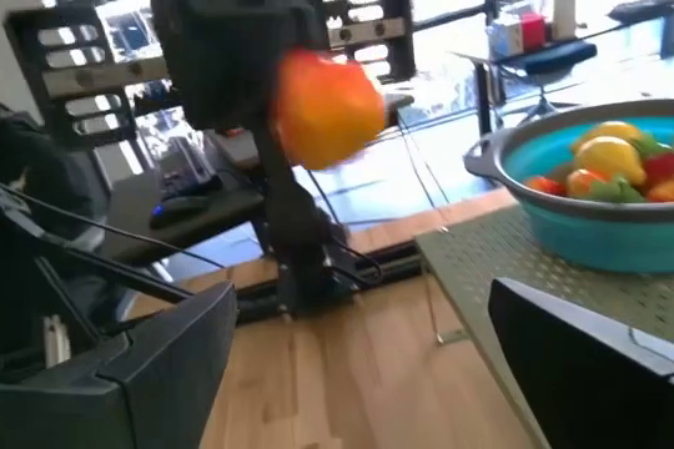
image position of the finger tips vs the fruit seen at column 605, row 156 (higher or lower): Lower.
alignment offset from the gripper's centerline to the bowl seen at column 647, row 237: Right 192 mm and down 43 mm.
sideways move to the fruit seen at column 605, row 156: Right 198 mm.
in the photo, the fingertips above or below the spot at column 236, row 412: Above.
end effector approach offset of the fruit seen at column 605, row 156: 210 mm.
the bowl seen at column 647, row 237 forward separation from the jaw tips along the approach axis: 143 mm.
